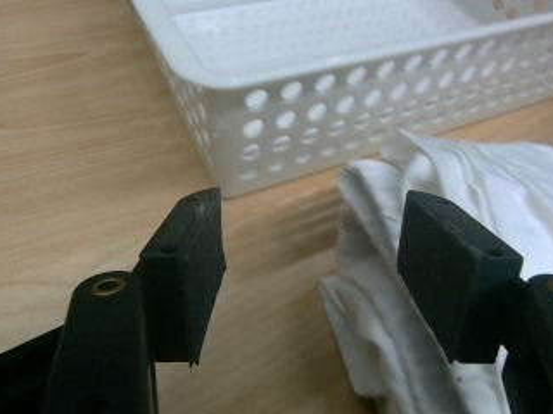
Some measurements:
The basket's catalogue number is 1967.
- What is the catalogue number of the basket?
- The basket's catalogue number is 1967.
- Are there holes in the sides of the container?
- Yes, its sides have rows of holes.
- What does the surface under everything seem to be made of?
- It seems to be made of wood or a wood-look laminate.
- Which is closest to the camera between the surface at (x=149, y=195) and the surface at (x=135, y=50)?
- the surface at (x=149, y=195)
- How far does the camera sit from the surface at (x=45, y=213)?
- 18.2 centimetres
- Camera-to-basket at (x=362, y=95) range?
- 16.5 centimetres
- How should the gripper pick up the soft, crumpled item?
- Pinch a raised fold gently between the fingers and lift it slowly.
